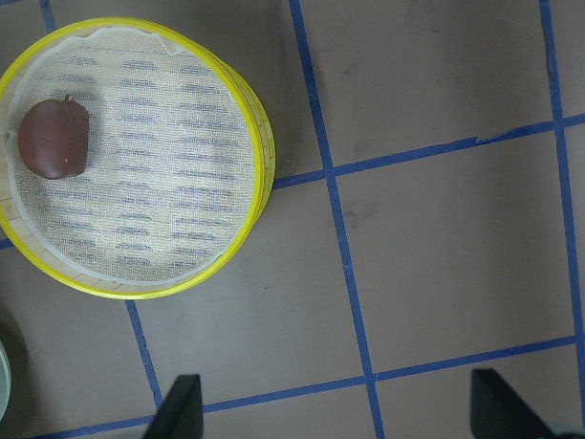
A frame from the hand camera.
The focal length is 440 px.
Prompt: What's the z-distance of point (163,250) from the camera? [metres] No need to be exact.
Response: About 0.39 metres.

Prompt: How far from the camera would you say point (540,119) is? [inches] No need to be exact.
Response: About 17 inches.

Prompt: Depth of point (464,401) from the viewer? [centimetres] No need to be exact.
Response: About 50 centimetres.

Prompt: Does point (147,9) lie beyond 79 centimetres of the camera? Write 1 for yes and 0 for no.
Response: 0

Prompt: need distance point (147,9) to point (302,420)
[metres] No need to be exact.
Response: About 0.47 metres.

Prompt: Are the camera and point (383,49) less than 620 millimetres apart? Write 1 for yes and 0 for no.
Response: 1

